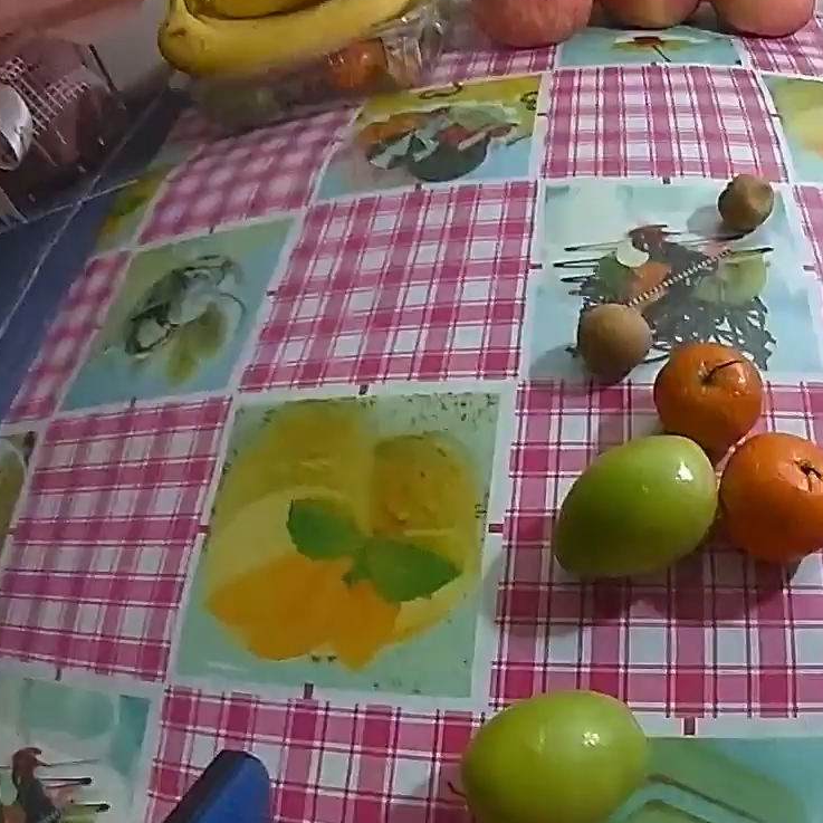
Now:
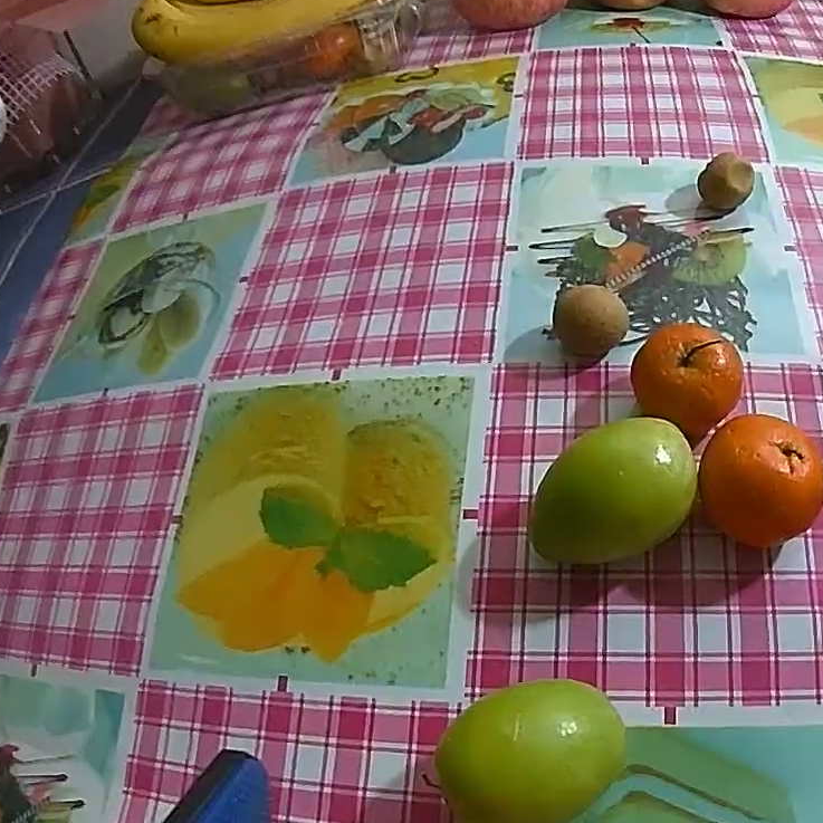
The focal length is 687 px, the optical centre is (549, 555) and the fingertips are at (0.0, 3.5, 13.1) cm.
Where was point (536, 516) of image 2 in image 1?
[560, 530]
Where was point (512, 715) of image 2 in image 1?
[535, 725]
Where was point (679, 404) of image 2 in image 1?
[701, 422]
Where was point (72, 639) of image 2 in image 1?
[97, 644]
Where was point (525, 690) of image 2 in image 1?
[548, 700]
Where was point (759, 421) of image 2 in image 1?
[779, 439]
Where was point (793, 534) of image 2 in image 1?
[811, 550]
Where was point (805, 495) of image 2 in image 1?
out of view
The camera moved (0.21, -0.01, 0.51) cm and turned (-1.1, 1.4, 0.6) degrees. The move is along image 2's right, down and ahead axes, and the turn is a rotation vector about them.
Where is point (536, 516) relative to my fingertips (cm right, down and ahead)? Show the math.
In image 1: (560, 530)
Lens distortion: small
With the camera's turn undone = (560, 530) rotated by (1.1, -1.4, -0.6) degrees = (543, 517)
Shift in x = 543 - 536 = 7 px, too small to triangulate
Depth by eye ≈ 20.1 cm
Right of the camera = (x - centre x) · depth / focal length = (536 - 549) · 20.1 / 687 = -0.4 cm
Down from the camera = (y - centre y) · depth / focal length = (516 - 555) · 20.1 / 687 = -1.1 cm
From the fingertips = (right, down, depth) - fingertips = (-0.4, -1.1, 20.1) - (0.0, 3.5, 13.1) = (-0.4, -4.6, 7.0) cm
Would closing now pinch that exact spot? no
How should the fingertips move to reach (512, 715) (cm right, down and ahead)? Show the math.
In image 1: (535, 725)
Lens distortion: small
With the camera's turn undone = (535, 725) rotated by (1.1, -1.4, -0.6) degrees = (520, 711)
Shift in x = 520 - 512 = 8 px, too small to triangulate
Depth by eye ≈ 16.6 cm
Right of the camera = (x - centre x) · depth / focal length = (512 - 549) · 16.6 / 687 = -0.9 cm
Down from the camera = (y - centre y) · depth / focal length = (715 - 555) · 16.6 / 687 = 3.9 cm
From the fingertips = (right, down, depth) - fingertips = (-0.9, 3.9, 16.6) - (0.0, 3.5, 13.1) = (-0.9, 0.4, 3.5) cm
Would closing now pinch that exact spot? no
